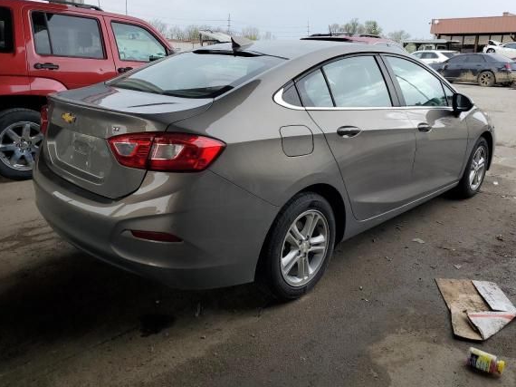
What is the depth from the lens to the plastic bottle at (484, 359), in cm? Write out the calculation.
Edge pixels: (468, 356), (504, 369)
True size across the line of sight ≈ 19.4 cm
Apparent size = sqrt((504 - 468)^2 + (369 - 356)^2) = 38 px
Focal length ≈ 460 px
Distance = focal length * true size / apparent size = 460 * 19.4 / 38 = 234.8 cm
